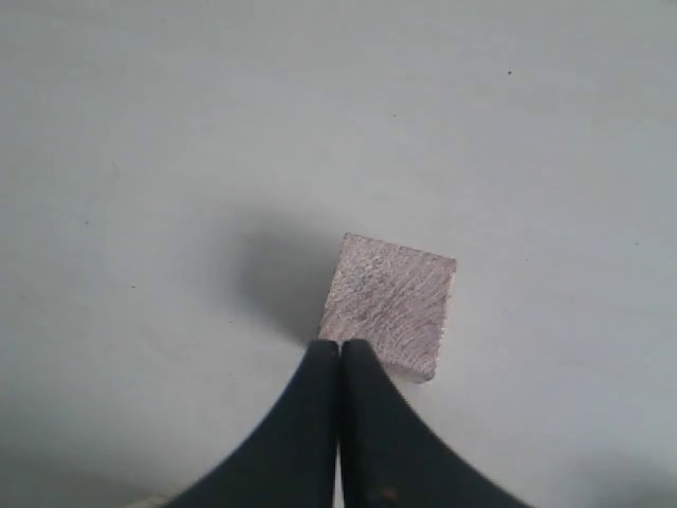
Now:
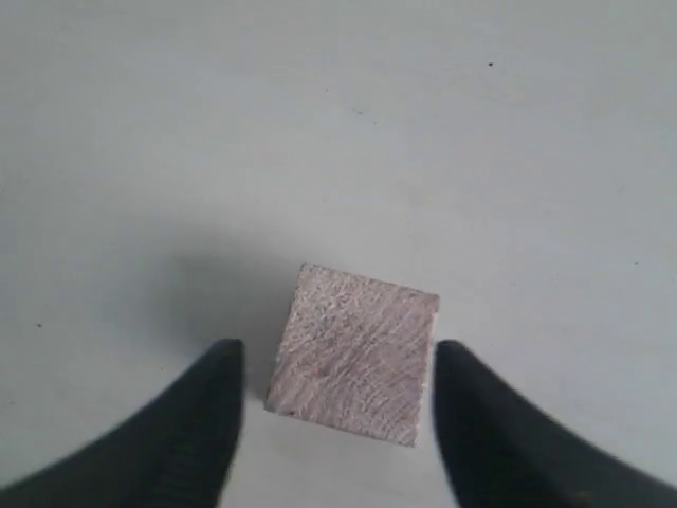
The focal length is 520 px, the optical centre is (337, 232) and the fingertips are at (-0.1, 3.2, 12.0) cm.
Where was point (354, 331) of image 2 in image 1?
[387, 286]
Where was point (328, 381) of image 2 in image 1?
[366, 324]
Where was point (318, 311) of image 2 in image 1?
[358, 270]
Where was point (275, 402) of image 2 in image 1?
[324, 338]
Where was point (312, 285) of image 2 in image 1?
[353, 250]
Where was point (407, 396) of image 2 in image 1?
[429, 336]
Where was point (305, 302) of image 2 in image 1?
[347, 263]
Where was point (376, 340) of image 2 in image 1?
[404, 293]
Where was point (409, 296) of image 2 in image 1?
[432, 260]
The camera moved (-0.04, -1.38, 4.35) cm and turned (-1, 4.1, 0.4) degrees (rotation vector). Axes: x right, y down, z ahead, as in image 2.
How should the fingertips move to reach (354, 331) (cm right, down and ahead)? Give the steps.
Match in image 1: (387, 286)
Lens distortion: small
Without the rotation = (387, 286) rotated by (1, -4.1, -0.4) degrees = (350, 276)
Shift in y = 276 - 331 = -55 px
Pixels from centre = 276 - 232 = 44 px
Depth = (focal length × move down - pixels from centre × move ahead) / shift = (520 × (-1.38) - 44 × 4.35) / (-55) = (-717.6 - 191.4) / (-55) = -909 / (-55) = 16.5 cm
Right of the camera = (x - centre x) × depth / focal length = (354 - 337) × 16.5 / 520 = 0.5 cm
Down from the camera = (y - centre y) × depth / focal length = (331 - 232) × 16.5 / 520 = 3.1 cm
From the fingertips = (right, down, depth) - fingertips = (0.5, 3.1, 16.5) - (-0.1, 3.2, 12.0) = (0.6, -0.1, 4.5) cm
If I closed now, would that point be between the fingertips? no
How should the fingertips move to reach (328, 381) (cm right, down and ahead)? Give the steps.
Match in image 1: (366, 324)
Lens distortion: small
Without the rotation = (366, 324) rotated by (1, -4.1, -0.4) degrees = (329, 314)
Shift in y = 314 - 381 = -67 px
Pixels from centre = 314 - 232 = 82 px
Depth = (focal length × move down - pixels from centre × move ahead) / shift = (520 × (-1.38) - 82 × 4.35) / (-67) = (-717.6 - 356.7) / (-67) = -1074.3 / (-67) = 16.0 cm
Right of the camera = (x - centre x) × depth / focal length = (328 - 337) × 16.0 / 520 = -0.3 cm
Down from the camera = (y - centre y) × depth / focal length = (381 - 232) × 16.0 / 520 = 4.6 cm
From the fingertips = (right, down, depth) - fingertips = (-0.3, 4.6, 16.0) - (-0.1, 3.2, 12.0) = (-0.2, 1.4, 4.0) cm
If I closed now, would that point be between the fingertips? no
